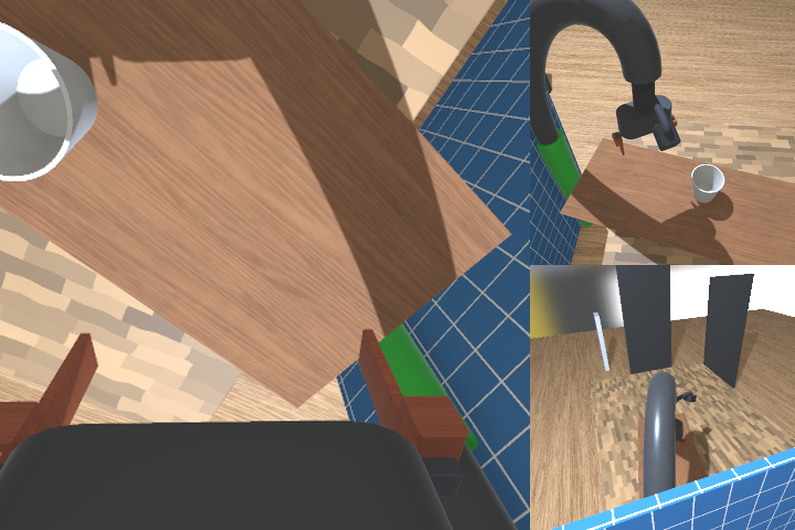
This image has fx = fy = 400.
**Question:** Check whether the distance from the camera to the cup @ (2,99) exceeds 20 centimetres. Reply YES or NO.
**Answer:** YES

**Question:** Check whether the distance from the camera to the point at (93,406) exceeds 80 centimetres. Reply YES or NO.
**Answer:** YES

**Question:** Check whether the distance from the camera to the point at (232,328) exceeds 87 centimetres. Reply YES or NO.
**Answer:** NO

**Question:** Check whether the distance from the camera to the point at (382,379) exceeds 30 centimetres. Reply YES or NO.
**Answer:** NO

**Question:** Check whether the distance from the camera to the point at (288,388) exceeds 30 centimetres. Reply YES or NO.
**Answer:** YES

**Question:** Check whether the distance from the camera to the point at (527,327) exceeds 70 centimetres. Reply YES or NO.
**Answer:** NO

**Question:** What's the distance from my viewpoint to the point at (438,149)? A rough figure will do. Spell it out.
**Answer:** Eighty centimetres

